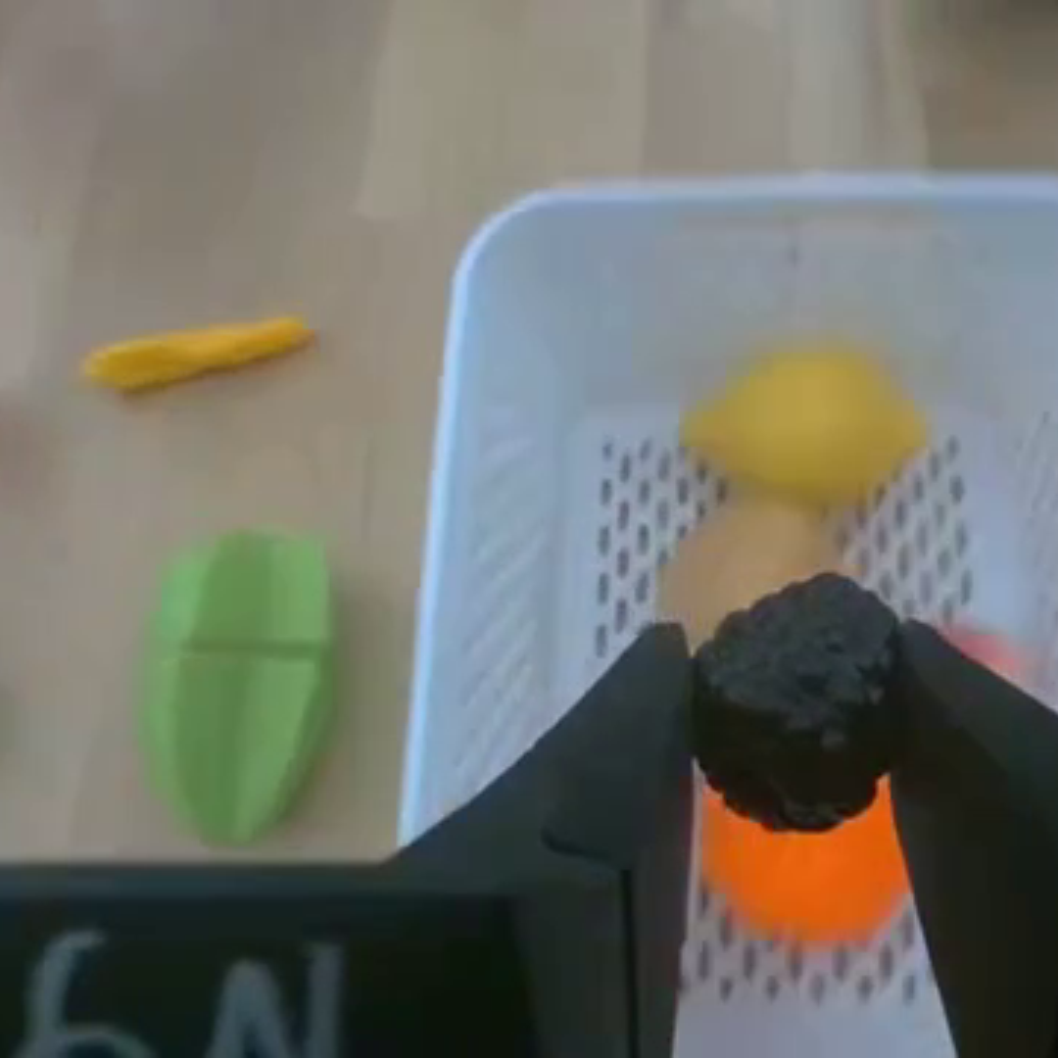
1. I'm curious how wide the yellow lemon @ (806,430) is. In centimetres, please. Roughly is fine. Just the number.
5
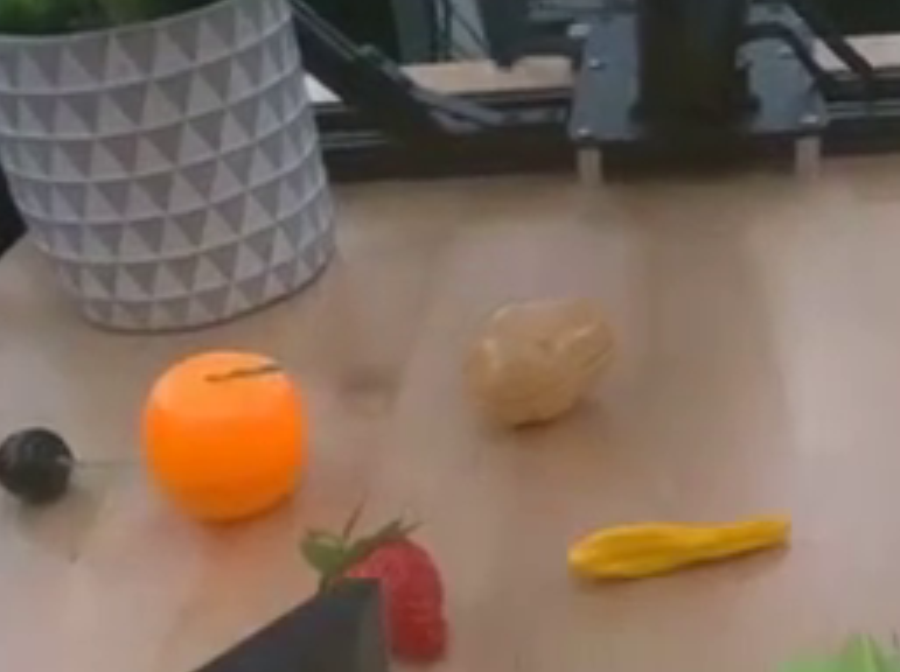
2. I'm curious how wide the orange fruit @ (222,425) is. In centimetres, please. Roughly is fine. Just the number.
5
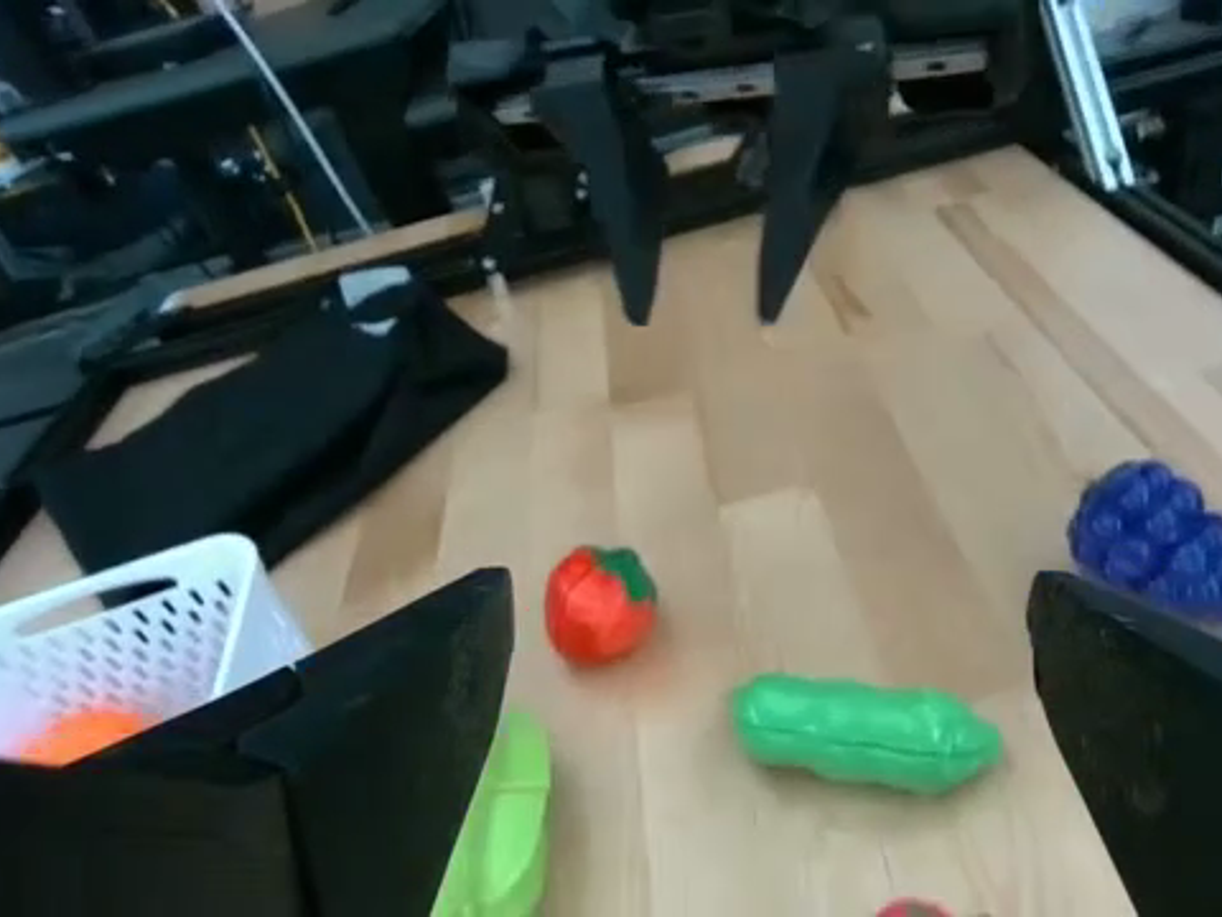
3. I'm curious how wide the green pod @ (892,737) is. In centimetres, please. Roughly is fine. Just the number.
3
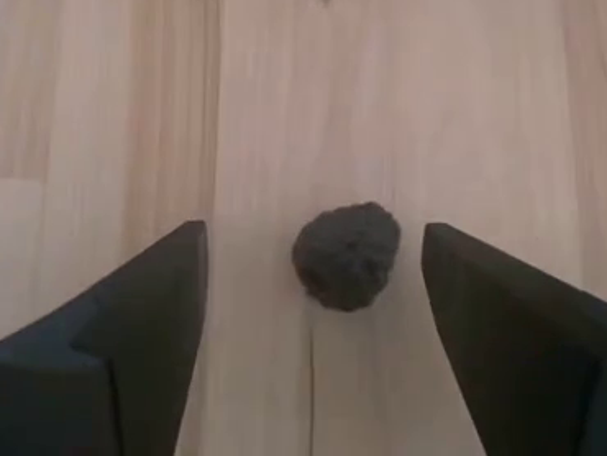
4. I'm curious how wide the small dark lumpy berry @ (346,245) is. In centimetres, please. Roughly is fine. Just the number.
2
